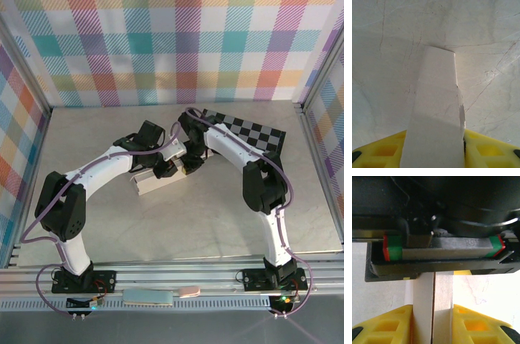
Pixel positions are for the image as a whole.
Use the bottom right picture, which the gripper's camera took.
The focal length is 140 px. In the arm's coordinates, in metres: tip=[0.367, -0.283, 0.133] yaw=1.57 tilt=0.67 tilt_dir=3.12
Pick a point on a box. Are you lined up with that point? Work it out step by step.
Box: pixel (423, 305)
Spot straight below the gripper: (430, 312)
Offset right in the image ≈ -0.005 m
Offset up in the image ≈ 0.007 m
Image right, in the arm's axes = (cos(yaw), sin(yaw)) = (cos(1.57), sin(1.57)) = (0.001, 1.000)
Image up, in the arm's axes = (-sin(yaw), cos(yaw)) = (-1.000, 0.001)
Move = offset right * image right + offset up * image up = -0.005 * (0.001, 1.000) + 0.007 * (-1.000, 0.001) = (-0.007, -0.005) m
Target = tip + move = (0.367, -0.283) + (-0.007, -0.005) = (0.360, -0.288) m
Length of the move = sqrt((-0.007)^2 + (-0.005)^2) = 0.009 m
Lined up (within 0.02 m)? 0.009 < 0.02, so yes
